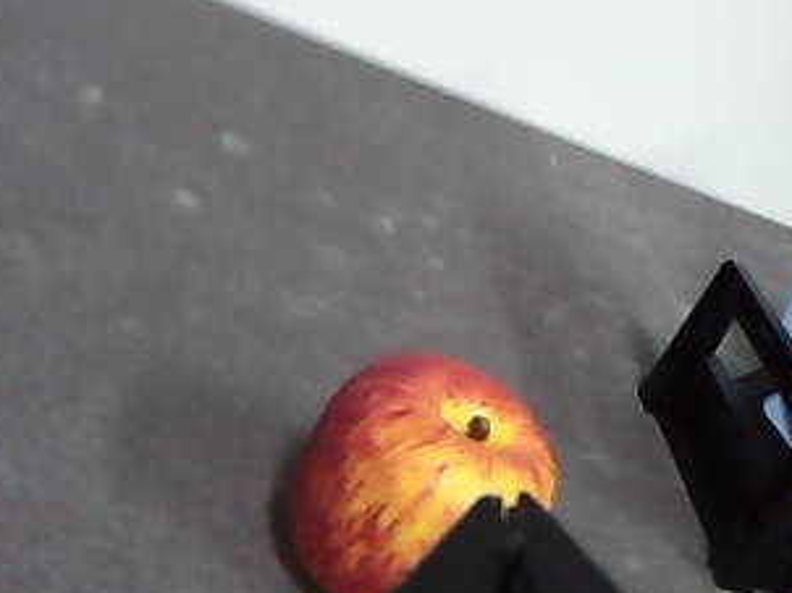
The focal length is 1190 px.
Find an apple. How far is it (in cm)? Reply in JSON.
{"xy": [415, 476], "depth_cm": 31.6}
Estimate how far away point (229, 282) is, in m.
0.463
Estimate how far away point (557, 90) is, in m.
0.795
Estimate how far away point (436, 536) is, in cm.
31.6
